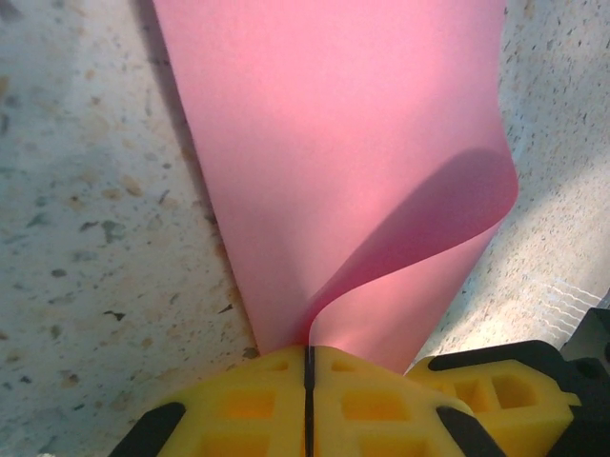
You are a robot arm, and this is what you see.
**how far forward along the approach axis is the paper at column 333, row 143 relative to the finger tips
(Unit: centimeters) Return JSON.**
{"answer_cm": 1.0}

